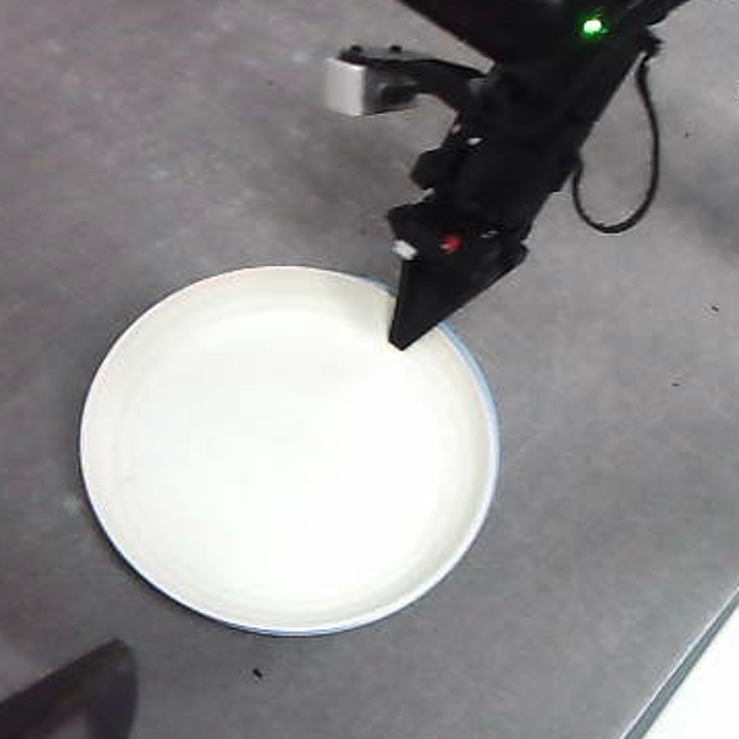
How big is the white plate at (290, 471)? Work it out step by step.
True size ≈ 22.7 cm
Edge pixels: (118, 342), (458, 557)
Size in pixels = √((458 − 118)² + (557 − 342)²) = 402 px
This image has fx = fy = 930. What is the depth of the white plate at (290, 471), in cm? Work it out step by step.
Distance from the camera = focal length × true size / size in pixels = 930 × 22.7 / 402 = 52.5 cm
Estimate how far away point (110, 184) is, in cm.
62.4
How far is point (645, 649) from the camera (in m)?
0.50
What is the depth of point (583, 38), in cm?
39.9
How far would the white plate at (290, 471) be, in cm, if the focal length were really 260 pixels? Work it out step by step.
Distance from the camera = focal length × true size / size in pixels = 260 × 22.7 / 402 = 14.7 cm
